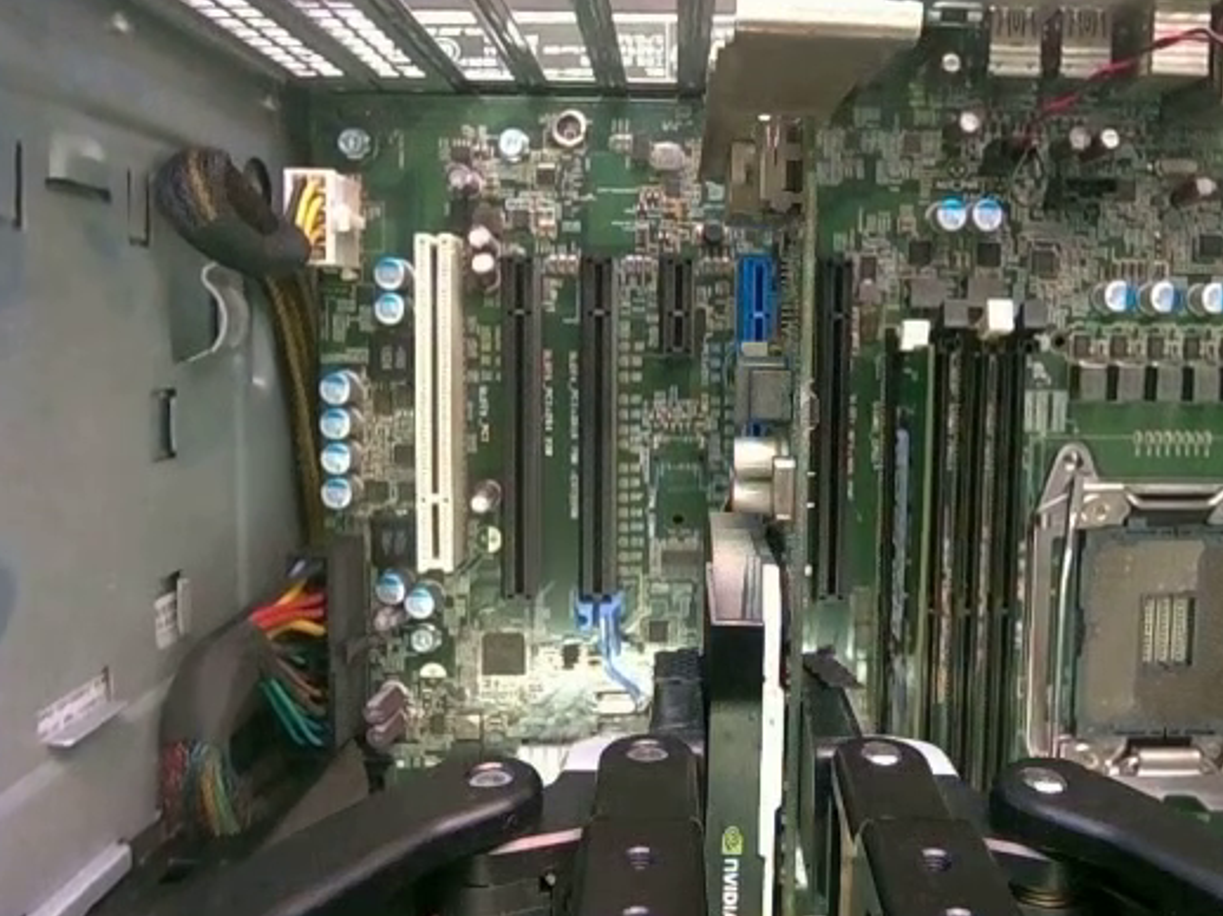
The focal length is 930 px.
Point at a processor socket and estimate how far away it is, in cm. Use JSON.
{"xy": [1165, 629], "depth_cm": 25.5}
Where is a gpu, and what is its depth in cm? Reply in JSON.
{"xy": [740, 643], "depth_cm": 13.1}
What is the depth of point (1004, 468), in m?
0.250
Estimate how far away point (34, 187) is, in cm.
14.9
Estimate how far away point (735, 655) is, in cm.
13.1
